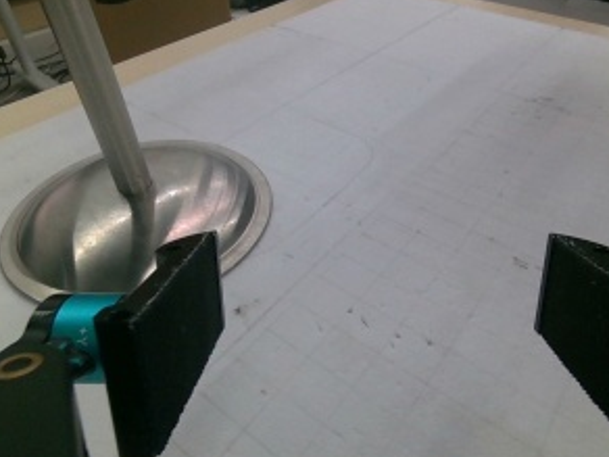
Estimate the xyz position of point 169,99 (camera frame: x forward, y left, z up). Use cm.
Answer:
(37.9, 10.9, 10.5)

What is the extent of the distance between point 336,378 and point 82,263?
0.141m

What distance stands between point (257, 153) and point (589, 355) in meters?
0.263

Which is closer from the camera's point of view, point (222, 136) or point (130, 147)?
point (130, 147)

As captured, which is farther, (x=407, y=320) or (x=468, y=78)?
(x=468, y=78)

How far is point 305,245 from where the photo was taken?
249mm

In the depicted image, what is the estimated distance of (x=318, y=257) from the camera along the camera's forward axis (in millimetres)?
242

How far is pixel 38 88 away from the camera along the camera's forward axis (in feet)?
5.732

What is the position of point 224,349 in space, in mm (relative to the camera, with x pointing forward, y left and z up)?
(202, 35, -54)

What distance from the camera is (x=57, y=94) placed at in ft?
1.333

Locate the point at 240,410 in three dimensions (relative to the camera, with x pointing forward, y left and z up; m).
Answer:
(0.181, 0.025, -0.072)

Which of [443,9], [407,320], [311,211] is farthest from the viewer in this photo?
[443,9]

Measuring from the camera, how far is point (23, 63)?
69.51 inches

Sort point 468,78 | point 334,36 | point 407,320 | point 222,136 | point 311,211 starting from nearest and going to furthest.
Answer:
point 407,320
point 311,211
point 222,136
point 468,78
point 334,36

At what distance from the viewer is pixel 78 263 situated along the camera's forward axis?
0.236m

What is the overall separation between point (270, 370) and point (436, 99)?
274 mm

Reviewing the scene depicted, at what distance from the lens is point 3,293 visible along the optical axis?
0.231 meters

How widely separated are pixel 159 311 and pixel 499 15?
0.580m

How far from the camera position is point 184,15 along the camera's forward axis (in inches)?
61.53

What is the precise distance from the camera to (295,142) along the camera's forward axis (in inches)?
12.82

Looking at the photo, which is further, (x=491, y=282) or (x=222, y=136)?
(x=222, y=136)

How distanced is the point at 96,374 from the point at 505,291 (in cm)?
19.7

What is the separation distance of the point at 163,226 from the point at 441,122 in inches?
8.60
